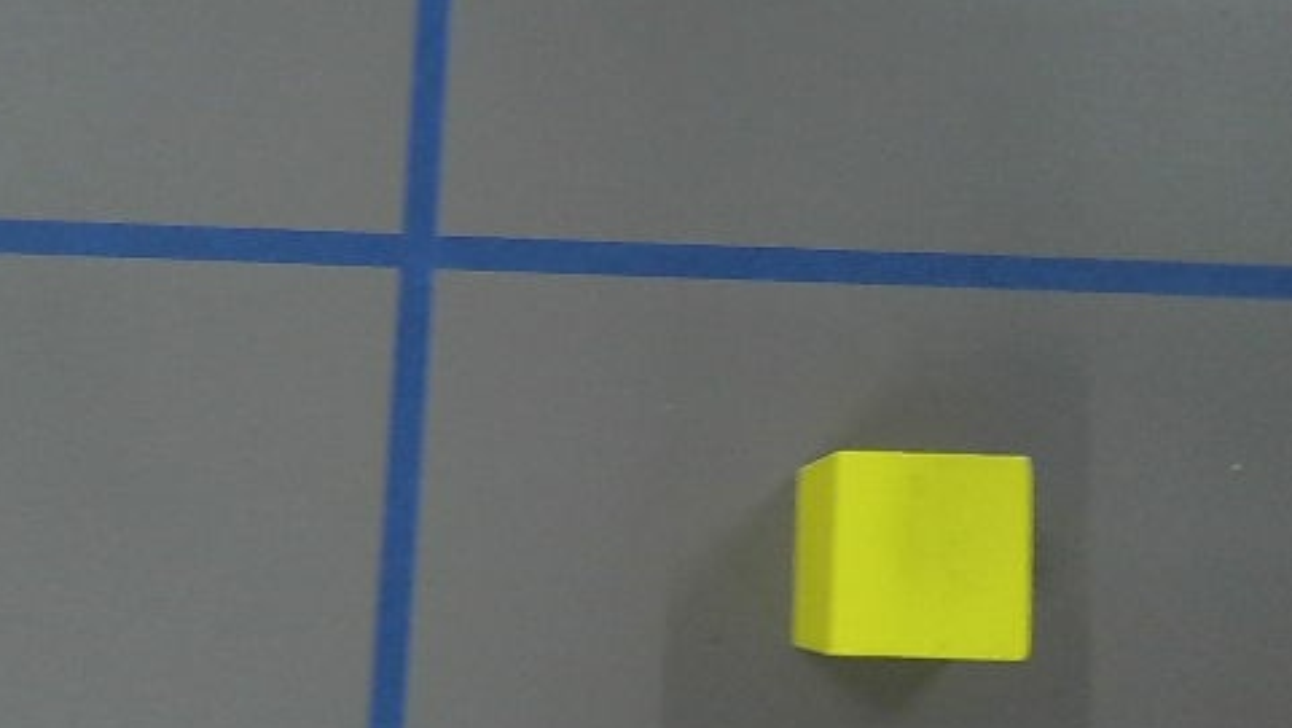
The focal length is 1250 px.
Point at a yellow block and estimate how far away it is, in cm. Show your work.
Position in the image: (911, 541)
Edges: (911, 657), (917, 456)
Size in the image = √((917 − 911)² + (657 − 456)²) = 201 px
True size ≈ 5.0 cm
Depth = focal length × true size ÷ size in the image = 1250 × 5.0 ÷ 201 = 31.1 cm
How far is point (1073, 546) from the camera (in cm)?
35.9
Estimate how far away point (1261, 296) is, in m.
0.367
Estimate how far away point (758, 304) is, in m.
0.362
